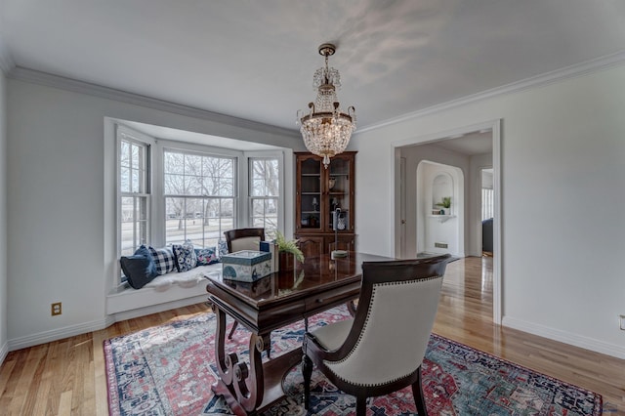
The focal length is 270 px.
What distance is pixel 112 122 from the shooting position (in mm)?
3020

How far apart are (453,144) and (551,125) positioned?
2923 millimetres

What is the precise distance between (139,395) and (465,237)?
6957mm

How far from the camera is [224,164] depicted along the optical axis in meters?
4.46

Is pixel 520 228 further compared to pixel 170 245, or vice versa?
pixel 170 245

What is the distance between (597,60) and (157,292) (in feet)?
16.2

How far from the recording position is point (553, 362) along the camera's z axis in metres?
2.21

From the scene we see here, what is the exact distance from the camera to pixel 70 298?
2.72 meters

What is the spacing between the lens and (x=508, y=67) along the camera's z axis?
96.5 inches

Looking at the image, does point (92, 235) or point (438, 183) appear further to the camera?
point (438, 183)

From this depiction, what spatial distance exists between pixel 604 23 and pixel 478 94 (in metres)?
1.17

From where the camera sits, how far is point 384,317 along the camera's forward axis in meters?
1.21

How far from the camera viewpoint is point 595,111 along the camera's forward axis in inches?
94.8

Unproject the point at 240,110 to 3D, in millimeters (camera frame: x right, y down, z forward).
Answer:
(-951, -1288, 3598)

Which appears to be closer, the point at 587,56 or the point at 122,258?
the point at 587,56

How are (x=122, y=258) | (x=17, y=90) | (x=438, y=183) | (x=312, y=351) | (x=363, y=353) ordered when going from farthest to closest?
(x=438, y=183), (x=122, y=258), (x=17, y=90), (x=312, y=351), (x=363, y=353)

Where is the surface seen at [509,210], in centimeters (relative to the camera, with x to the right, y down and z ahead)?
(211, 3, 291)

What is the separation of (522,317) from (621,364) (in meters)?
0.70

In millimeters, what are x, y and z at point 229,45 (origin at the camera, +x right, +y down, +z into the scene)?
(-642, -1266, 2113)

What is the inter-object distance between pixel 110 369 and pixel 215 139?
2.85 metres

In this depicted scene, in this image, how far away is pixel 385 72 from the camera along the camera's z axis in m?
2.52

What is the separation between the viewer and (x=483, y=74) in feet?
8.46

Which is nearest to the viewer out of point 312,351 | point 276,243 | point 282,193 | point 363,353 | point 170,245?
point 363,353
